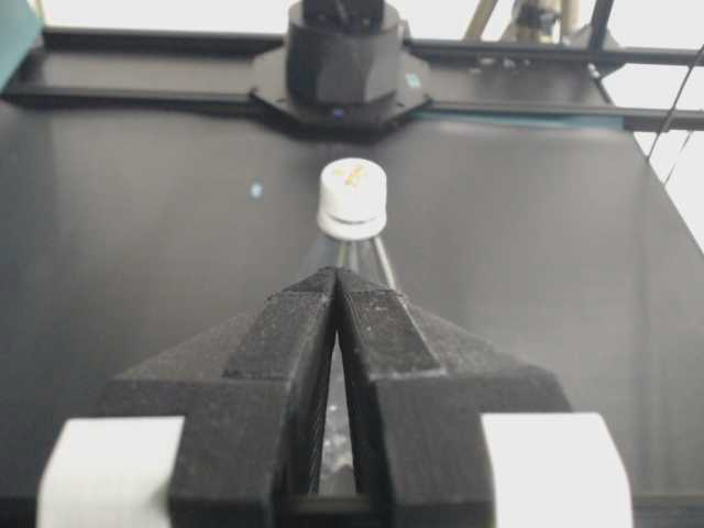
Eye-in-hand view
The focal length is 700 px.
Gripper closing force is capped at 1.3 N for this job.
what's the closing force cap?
1.3 N
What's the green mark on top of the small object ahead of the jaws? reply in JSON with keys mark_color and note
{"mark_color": "orange-yellow", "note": "the mark isn't green"}
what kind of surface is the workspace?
flat, dark grey panel
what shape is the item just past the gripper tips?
short, rounded cylinder
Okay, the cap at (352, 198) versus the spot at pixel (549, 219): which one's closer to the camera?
The cap at (352, 198)
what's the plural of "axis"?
The plural of "axis" is "axes".
